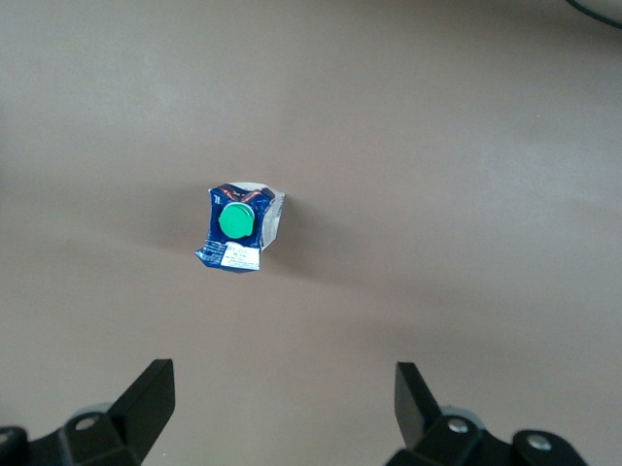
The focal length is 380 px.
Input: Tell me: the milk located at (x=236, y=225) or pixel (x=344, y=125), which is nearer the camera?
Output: The milk located at (x=236, y=225)
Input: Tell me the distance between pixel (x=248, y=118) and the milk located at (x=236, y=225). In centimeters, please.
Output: 22.5 centimeters
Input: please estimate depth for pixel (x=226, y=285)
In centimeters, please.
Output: 57.1 centimeters
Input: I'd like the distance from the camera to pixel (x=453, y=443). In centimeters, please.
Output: 9.8 centimeters
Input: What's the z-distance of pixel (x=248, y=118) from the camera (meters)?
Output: 0.529 meters
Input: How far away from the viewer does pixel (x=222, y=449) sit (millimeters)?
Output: 619 millimeters
